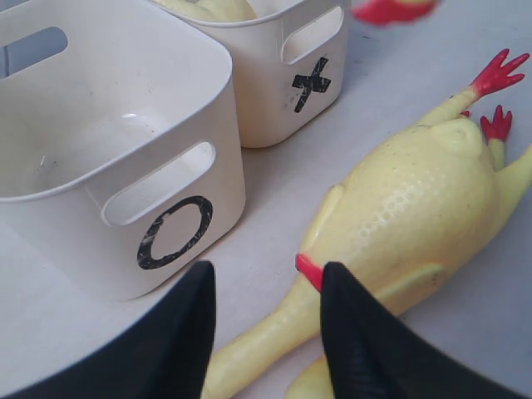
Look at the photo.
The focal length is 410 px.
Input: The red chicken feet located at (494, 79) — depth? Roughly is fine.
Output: Roughly 30 cm.
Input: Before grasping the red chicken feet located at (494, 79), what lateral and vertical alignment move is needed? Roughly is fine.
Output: That's 16 cm to the right and 4 cm up.
